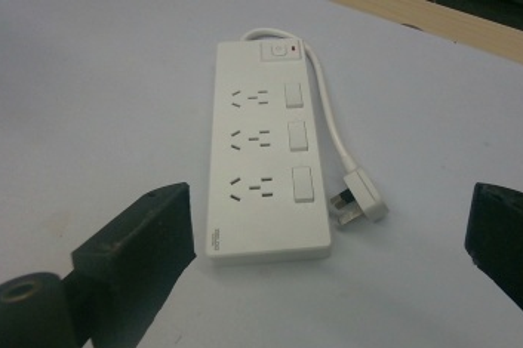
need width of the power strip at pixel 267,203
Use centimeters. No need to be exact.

8 cm.

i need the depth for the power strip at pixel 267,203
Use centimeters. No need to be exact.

23 cm.

